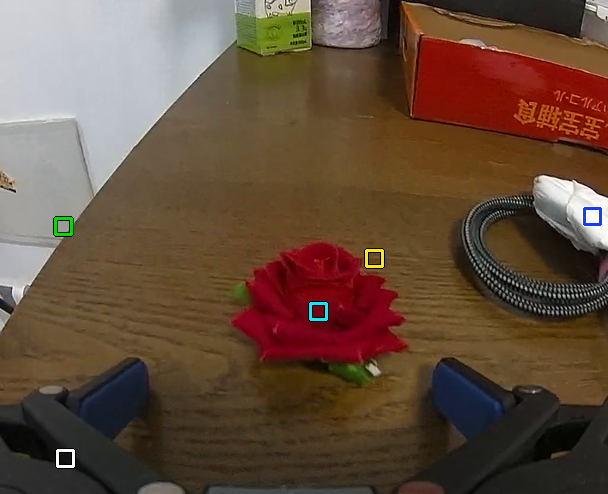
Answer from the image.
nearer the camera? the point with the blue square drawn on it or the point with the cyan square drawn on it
Should be the point with the cyan square drawn on it.

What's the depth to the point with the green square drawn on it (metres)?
Approximately 0.922 metres.

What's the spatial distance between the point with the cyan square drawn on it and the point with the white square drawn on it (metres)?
Straight line: 0.093 metres.

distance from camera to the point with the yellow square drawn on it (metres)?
The camera is 0.215 metres from the point with the yellow square drawn on it.

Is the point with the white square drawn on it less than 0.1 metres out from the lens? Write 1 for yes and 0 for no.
1

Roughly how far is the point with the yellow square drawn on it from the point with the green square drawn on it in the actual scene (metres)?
Straight line: 0.924 metres.

